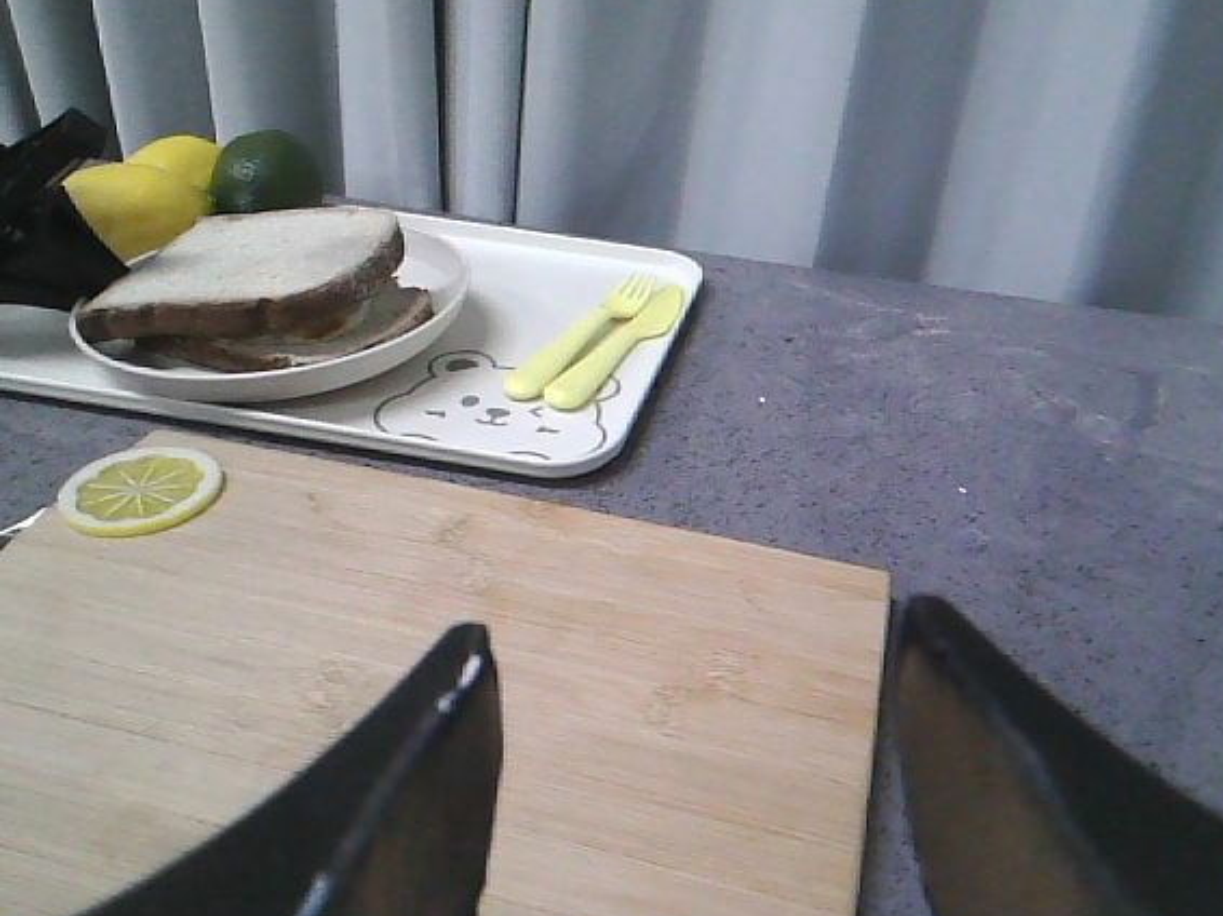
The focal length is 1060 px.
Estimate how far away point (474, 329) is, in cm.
61.3
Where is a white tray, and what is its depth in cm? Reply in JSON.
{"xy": [439, 407], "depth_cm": 53.5}
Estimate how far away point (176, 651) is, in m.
0.362
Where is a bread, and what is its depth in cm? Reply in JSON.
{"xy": [266, 273], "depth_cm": 53.6}
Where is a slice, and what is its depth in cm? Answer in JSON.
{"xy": [137, 489], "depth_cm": 43.0}
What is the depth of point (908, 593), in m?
0.436
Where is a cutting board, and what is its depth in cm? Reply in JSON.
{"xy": [688, 677], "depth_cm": 36.3}
